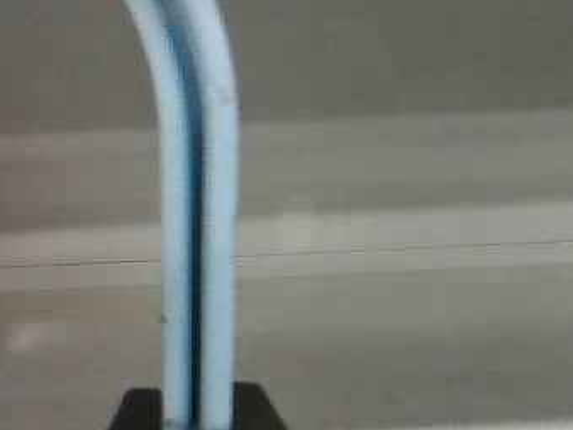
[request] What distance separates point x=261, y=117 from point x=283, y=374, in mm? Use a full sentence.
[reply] A string stretched from point x=261, y=117 to point x=283, y=374 would measure 205 millimetres.
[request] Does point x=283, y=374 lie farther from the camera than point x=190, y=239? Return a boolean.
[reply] true
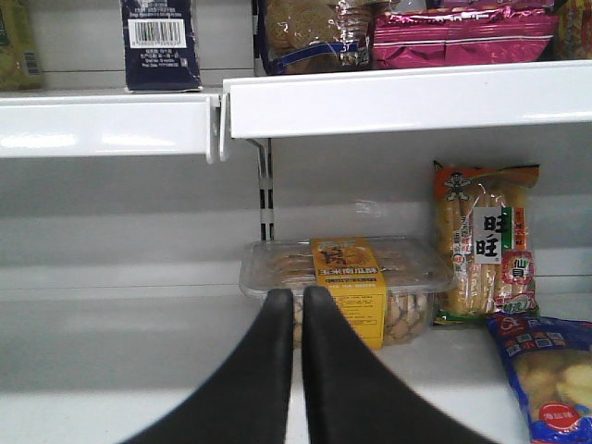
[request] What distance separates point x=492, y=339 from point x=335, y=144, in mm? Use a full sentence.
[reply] A string stretched from point x=492, y=339 to point x=335, y=144 would measure 299 millimetres.
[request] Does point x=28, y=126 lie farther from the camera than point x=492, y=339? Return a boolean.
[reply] false
